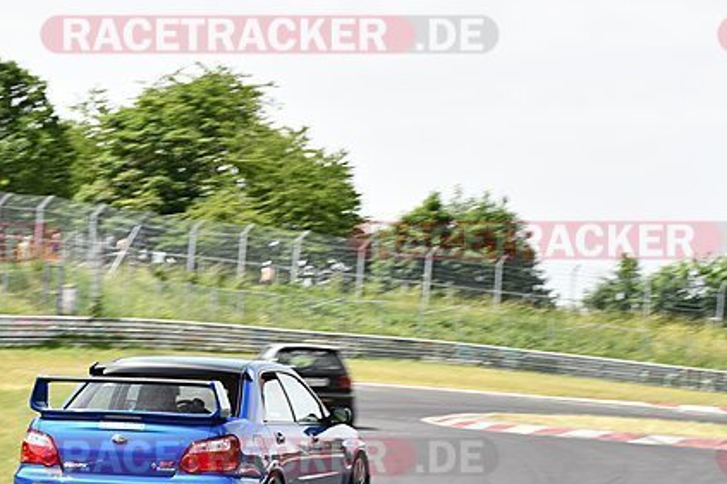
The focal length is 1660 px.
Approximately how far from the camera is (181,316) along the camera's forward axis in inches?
1835

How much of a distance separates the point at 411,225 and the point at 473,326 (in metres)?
14.4

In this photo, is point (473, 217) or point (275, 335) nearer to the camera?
point (275, 335)

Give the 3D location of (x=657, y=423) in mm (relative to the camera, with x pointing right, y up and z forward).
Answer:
(5298, -3279, 30271)

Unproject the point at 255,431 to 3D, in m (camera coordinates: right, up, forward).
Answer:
(-0.81, -1.43, 12.45)

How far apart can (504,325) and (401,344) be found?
12.8 ft

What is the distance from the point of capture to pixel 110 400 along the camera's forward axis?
12696mm

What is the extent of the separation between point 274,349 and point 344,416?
29.8ft

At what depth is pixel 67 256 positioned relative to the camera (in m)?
45.8

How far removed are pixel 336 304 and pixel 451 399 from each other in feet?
50.2

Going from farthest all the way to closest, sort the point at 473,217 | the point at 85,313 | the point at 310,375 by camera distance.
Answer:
the point at 473,217, the point at 85,313, the point at 310,375

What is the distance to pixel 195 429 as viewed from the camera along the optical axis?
477 inches

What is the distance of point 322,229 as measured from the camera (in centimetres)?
7788

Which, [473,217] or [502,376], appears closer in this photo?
[502,376]

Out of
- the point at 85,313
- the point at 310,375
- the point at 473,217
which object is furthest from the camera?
the point at 473,217

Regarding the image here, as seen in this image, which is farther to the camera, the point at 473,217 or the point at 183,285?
the point at 473,217

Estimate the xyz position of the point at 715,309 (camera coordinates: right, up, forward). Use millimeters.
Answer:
(10897, -2114, 52154)

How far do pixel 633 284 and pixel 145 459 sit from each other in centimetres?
4146

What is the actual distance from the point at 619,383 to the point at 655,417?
16305mm

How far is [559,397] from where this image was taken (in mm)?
39946

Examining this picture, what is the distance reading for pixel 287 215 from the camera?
253 feet

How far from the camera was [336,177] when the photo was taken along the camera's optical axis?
79.8m

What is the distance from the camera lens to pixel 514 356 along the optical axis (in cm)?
5028
